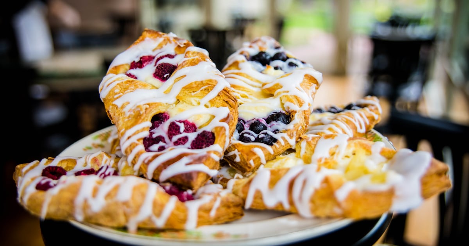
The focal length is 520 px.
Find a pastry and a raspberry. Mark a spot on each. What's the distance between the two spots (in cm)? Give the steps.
Pastry: pixel (118, 194), depth ~ 28.2 cm
Raspberry: pixel (178, 192), depth ~ 30.1 cm
Difference across the image ~ 3.1 cm
Depth difference = 30.1 - 28.2 = 1.9 cm
Straight-line distance = sqrt(difference across the image**2 + depth difference**2) = sqrt(3.1**2 + 1.9**2) = 3.6 cm
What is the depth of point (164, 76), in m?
0.357
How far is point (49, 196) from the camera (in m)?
0.283
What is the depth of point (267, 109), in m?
0.360
